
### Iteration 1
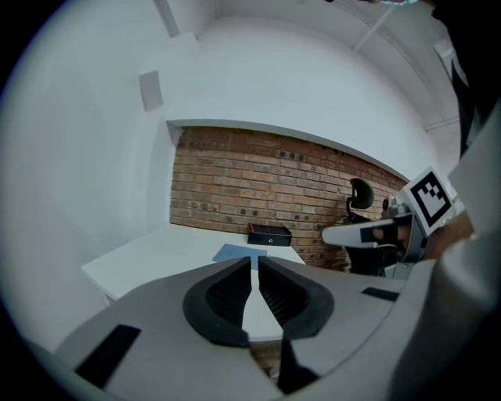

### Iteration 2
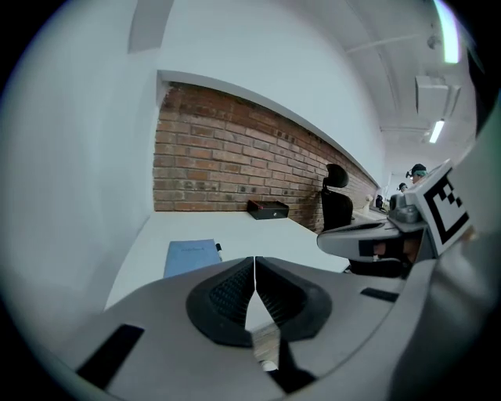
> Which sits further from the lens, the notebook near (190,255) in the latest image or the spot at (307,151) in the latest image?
The spot at (307,151) in the latest image
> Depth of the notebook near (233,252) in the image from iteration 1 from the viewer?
50.8 cm
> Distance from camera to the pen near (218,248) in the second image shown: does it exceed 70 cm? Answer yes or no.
No
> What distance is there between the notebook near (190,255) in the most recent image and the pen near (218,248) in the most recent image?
9.3 cm
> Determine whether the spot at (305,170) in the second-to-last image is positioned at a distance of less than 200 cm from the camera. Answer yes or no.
Yes
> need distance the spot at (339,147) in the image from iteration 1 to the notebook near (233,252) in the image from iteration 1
94.8 cm
